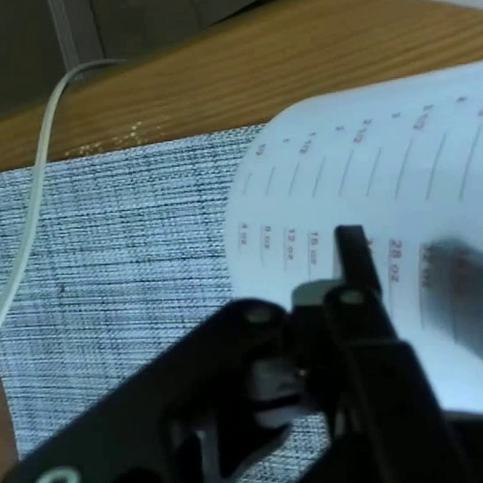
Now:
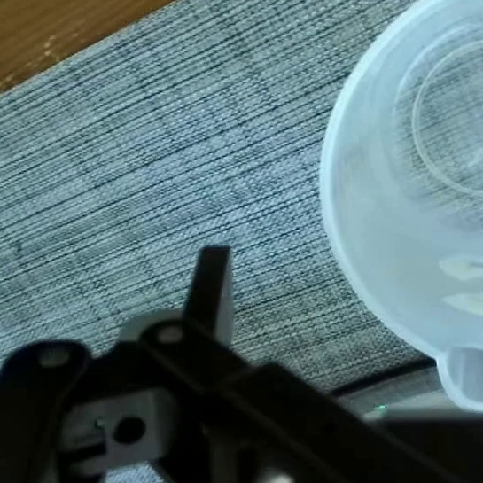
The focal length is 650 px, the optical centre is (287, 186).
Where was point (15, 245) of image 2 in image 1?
[60, 285]
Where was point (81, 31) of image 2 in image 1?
[163, 126]
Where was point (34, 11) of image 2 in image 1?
[131, 96]
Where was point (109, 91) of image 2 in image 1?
[170, 185]
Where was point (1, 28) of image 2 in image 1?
[102, 102]
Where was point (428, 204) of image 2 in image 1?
hidden
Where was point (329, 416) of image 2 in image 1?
on the gripper
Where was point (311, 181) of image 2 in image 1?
hidden
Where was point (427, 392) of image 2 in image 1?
out of view
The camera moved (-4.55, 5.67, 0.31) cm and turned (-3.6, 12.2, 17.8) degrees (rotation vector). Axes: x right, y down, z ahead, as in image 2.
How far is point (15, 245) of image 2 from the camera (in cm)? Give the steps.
In image 1: (60, 285)
Lens distortion: small
Corrected for the turn = (60, 285) rotated by (3.6, -12.2, -17.8) degrees = (-64, 344)
Shift in y = 344 - 245 = 99 px
Pixels from centre = 344 - 186 = 158 px
Depth = (focal length * move down - pixels from centre * move ahead) / shift = (650 * 5.67 - 158 * 0.31) / 99 = (3685.5 - 48.98) / 99 = 3636.52 / 99 = 36.7 cm
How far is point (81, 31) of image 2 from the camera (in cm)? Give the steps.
In image 1: (163, 126)
Lens distortion: small
Corrected for the turn = (163, 126) rotated by (3.6, -12.2, -17.8) degrees = (-8, 146)
Shift in y = 146 - 31 = 115 px
Pixels from centre = 146 - 186 = -40 px
Depth = (focal length * move down - pixels from centre * move ahead) / shift = (650 * 5.67 - (-40) * 0.31) / 115 = (3685.5 - (-12.4)) / 115 = 3697.9 / 115 = 32.2 cm
